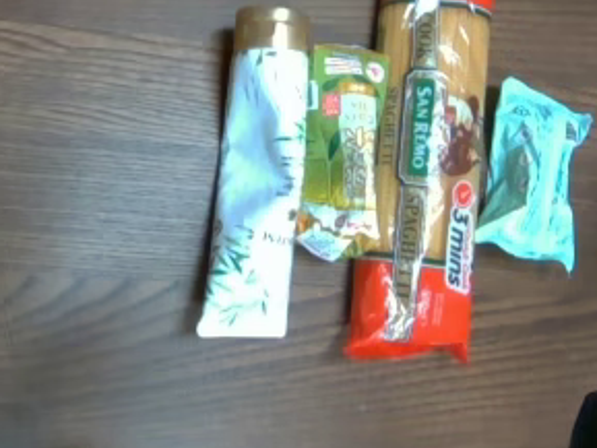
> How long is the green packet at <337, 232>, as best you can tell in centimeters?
I'd say 13.8 centimeters.
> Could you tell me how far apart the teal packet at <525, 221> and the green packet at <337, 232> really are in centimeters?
Roughly 14.4 centimeters in a straight line.
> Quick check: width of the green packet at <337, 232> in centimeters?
4.3 centimeters or so.
